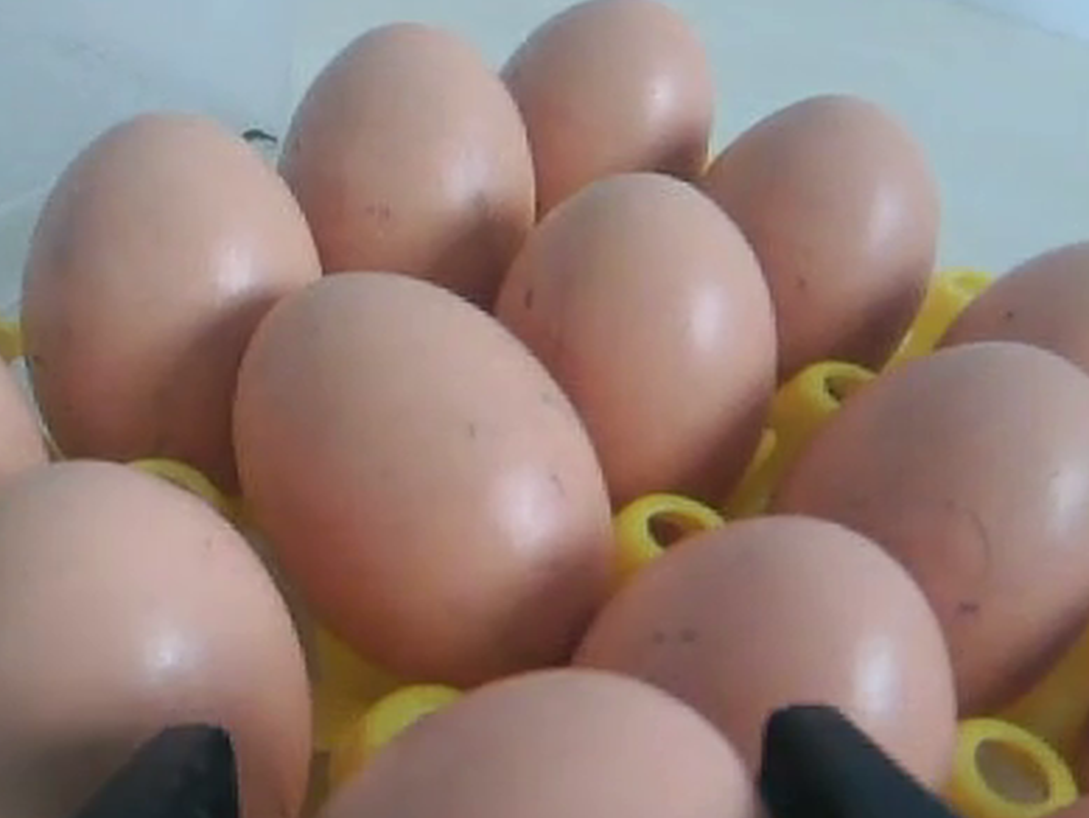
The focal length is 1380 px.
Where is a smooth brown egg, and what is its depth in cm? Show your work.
Location: (634, 292)
Opposite edges: (572, 200), (741, 470)
Apparent size = sqrt((741 - 572)**2 + (470 - 200)**2) = 319 px
Real size ~ 4.3 cm
Distance = focal length * real size / apparent size = 1380 * 4.3 / 319 = 18.6 cm
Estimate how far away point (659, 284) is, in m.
0.176
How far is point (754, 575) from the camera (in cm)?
13.6
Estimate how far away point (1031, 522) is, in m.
0.156
